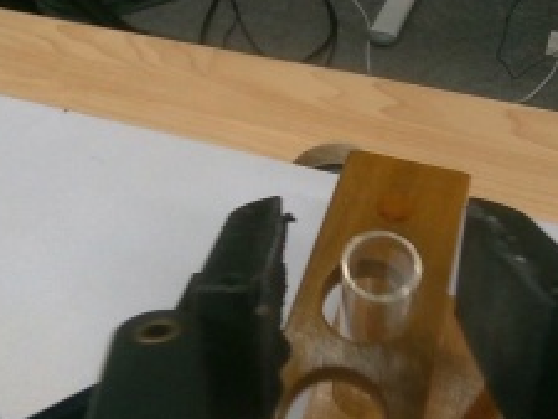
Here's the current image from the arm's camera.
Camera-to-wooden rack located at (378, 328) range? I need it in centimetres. about 11.2 centimeters
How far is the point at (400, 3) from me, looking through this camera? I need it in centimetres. about 138.2 centimeters
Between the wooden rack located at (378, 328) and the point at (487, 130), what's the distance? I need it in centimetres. about 21.8 centimeters
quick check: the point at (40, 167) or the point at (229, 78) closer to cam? the point at (40, 167)
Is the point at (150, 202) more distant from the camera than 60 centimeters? no
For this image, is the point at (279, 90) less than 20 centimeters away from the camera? no
